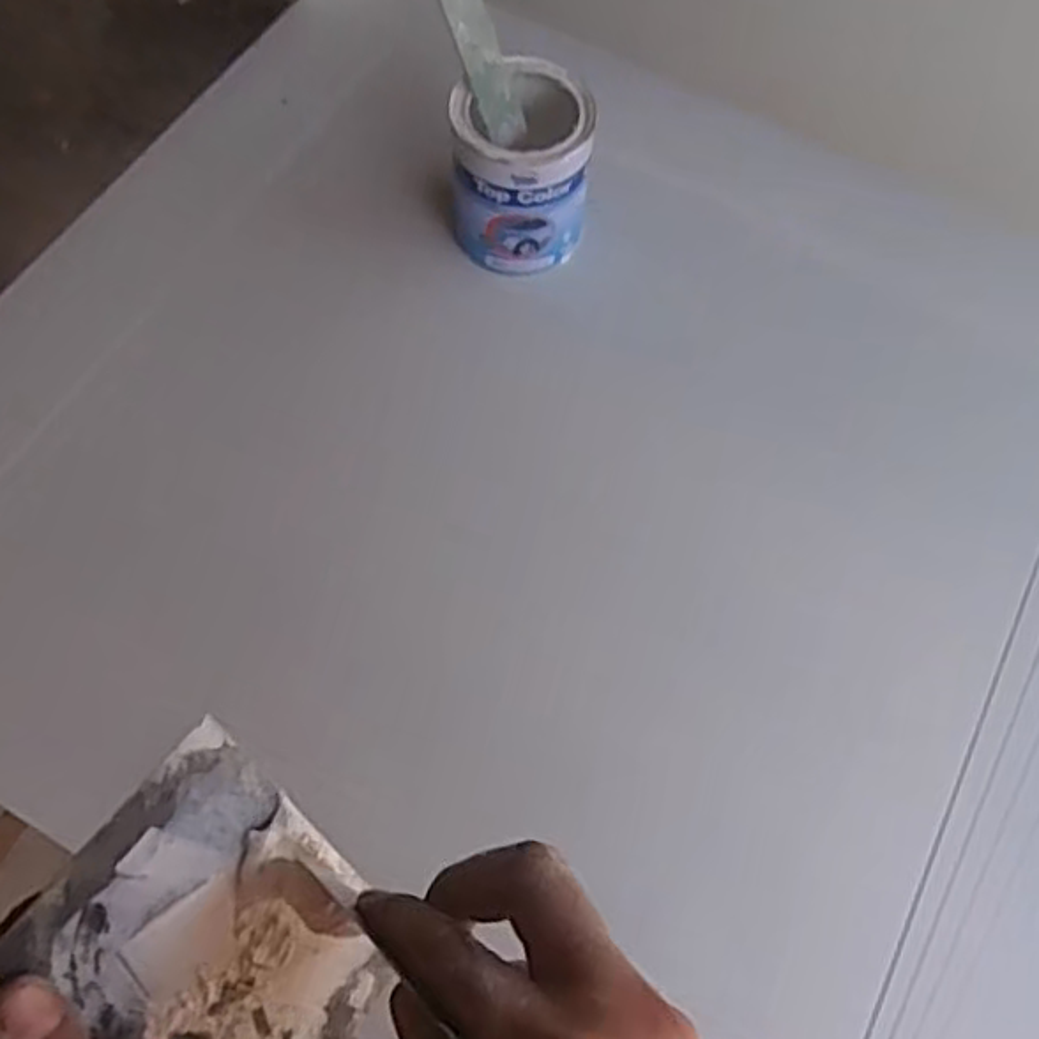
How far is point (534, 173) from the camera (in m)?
0.74
